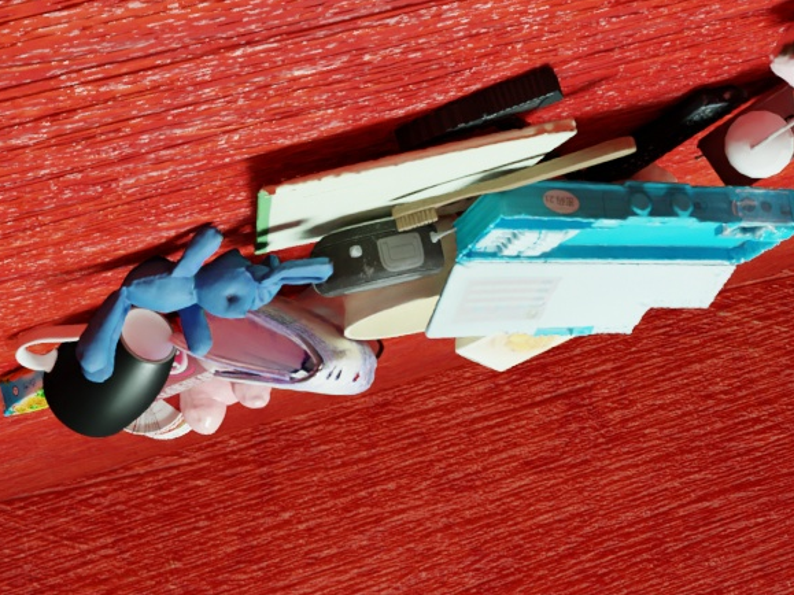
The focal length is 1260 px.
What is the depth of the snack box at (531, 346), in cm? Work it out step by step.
Edge pixels: (475, 364), (677, 179)
Real span ≈ 22.7 cm
Span in pixels = √((677 - 475)² + (364 - 179)²) = 274 px
Distance = focal length × real span / span in pixels = 1260 × 22.7 / 274 = 104.4 cm
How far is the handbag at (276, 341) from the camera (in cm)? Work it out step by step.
Edge pixels: (212, 332), (376, 359)
Real span ≈ 13.2 cm
Span in pixels = √((376 - 212)² + (359 - 332)²) = 166 px
Distance = focal length × real span / span in pixels = 1260 × 13.2 / 166 = 100.2 cm
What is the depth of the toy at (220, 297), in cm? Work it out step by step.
Edge pixels: (82, 371), (332, 267)
Real span ≈ 18.1 cm
Span in pixels = √((332 - 82)² + (371 - 267)²) = 271 px
Distance = focal length × real span / span in pixels = 1260 × 18.1 / 271 = 84.2 cm
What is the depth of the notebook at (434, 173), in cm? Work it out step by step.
Edge pixels: (256, 216), (571, 137)
Real span ≈ 20.9 cm
Span in pixels = √((571 - 256)² + (216 - 137)²) = 325 px
Distance = focal length × real span / span in pixels = 1260 × 20.9 / 325 = 81.0 cm
